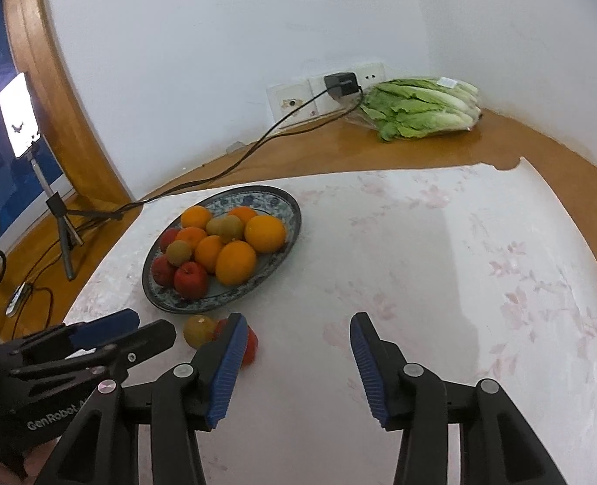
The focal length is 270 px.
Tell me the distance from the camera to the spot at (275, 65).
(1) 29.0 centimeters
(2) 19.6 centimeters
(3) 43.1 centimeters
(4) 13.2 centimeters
(3) 43.1 centimeters
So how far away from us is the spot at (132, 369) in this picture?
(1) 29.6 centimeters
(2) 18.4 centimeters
(2) 18.4 centimeters
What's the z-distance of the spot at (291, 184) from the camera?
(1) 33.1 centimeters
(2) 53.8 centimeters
(1) 33.1 centimeters
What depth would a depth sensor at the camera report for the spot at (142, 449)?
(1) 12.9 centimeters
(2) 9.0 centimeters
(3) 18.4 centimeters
(1) 12.9 centimeters
